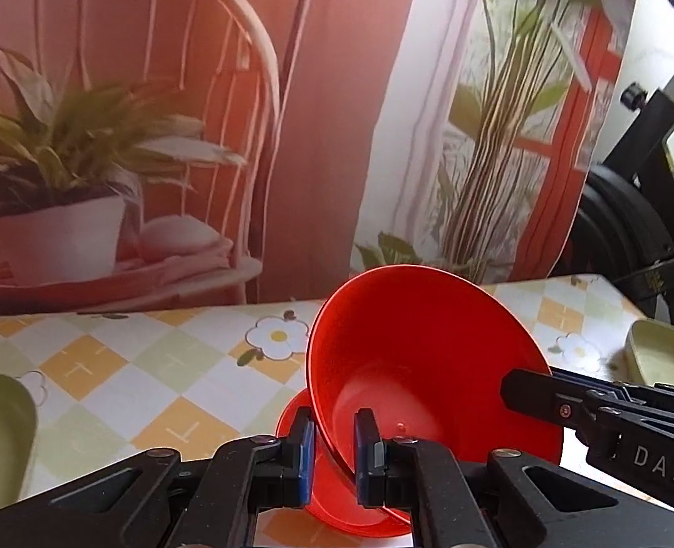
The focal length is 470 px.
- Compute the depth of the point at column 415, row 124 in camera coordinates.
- roughly 51.1 centimetres
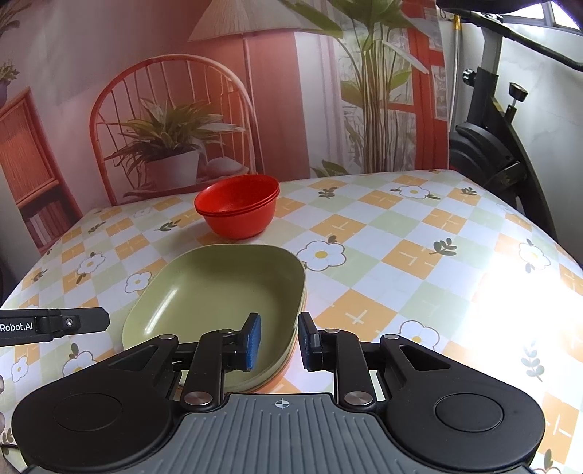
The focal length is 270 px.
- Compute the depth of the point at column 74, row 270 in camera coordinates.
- roughly 37.3 centimetres
